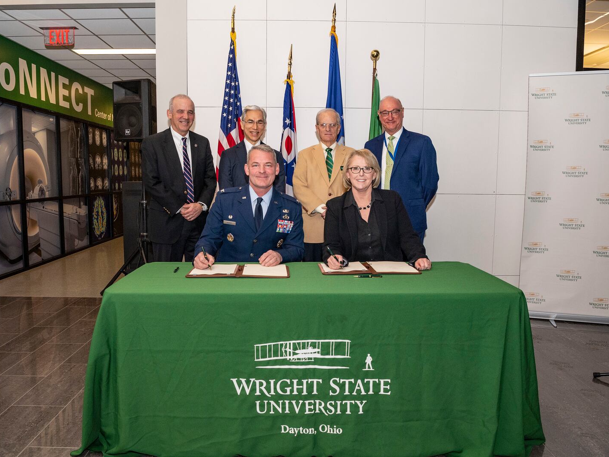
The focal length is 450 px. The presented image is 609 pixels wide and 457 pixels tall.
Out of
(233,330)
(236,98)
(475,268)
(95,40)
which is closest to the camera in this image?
(233,330)

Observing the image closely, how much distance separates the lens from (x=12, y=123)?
5.67 meters

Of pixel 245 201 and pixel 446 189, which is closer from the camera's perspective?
pixel 245 201

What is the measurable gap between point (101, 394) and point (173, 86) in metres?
2.95

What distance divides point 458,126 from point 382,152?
1140mm

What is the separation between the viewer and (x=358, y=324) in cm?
176

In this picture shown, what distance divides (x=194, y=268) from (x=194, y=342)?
0.48 m

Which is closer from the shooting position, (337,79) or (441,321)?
(441,321)

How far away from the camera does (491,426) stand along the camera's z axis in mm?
1778

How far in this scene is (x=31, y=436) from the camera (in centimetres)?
206

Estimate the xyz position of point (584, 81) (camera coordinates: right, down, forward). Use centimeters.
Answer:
(230, -121, 376)

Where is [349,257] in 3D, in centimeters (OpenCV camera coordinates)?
(25, 16, 249)

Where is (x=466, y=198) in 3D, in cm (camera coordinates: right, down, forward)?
(151, -28, 426)

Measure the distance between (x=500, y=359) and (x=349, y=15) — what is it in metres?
3.32

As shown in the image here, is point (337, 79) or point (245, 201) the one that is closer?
point (245, 201)

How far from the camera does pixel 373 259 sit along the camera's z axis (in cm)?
246

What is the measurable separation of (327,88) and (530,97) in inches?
67.9

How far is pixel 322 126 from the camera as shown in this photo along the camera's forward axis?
3267 millimetres

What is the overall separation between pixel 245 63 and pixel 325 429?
3.24 m

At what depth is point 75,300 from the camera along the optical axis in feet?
14.7

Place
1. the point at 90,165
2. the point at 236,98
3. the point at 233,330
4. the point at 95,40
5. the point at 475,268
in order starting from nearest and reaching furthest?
the point at 233,330
the point at 475,268
the point at 236,98
the point at 95,40
the point at 90,165

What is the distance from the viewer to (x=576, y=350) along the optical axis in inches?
129

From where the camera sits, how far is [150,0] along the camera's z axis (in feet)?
13.3
